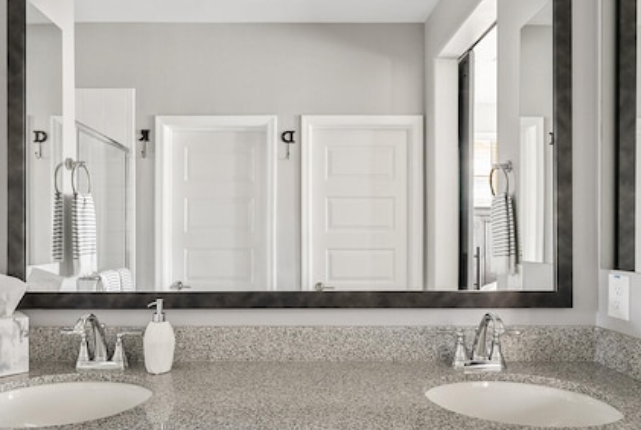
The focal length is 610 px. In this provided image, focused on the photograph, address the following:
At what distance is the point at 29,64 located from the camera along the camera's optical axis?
1.76m

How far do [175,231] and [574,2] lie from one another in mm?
1341

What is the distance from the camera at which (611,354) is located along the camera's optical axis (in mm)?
1681

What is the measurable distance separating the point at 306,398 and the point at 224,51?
1.02 meters

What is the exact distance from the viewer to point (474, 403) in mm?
1528

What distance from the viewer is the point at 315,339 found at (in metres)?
1.73

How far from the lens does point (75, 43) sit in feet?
5.78

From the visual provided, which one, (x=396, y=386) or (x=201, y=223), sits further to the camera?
(x=201, y=223)

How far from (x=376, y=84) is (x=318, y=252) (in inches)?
20.1

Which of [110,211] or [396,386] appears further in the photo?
[110,211]

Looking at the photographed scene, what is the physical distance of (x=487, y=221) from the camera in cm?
180

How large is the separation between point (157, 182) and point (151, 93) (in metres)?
0.26

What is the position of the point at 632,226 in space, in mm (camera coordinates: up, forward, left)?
(-33, 1682, -838)

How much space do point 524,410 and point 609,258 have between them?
543 mm

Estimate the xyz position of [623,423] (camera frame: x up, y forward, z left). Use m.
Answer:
(-0.41, 1.21, -0.59)

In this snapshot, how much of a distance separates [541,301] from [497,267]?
0.16 m

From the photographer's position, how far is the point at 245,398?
4.35 ft

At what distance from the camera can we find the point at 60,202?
1755 mm

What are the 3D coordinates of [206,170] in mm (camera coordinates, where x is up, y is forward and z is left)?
(129, 1753, 331)

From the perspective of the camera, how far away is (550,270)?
1.81 m
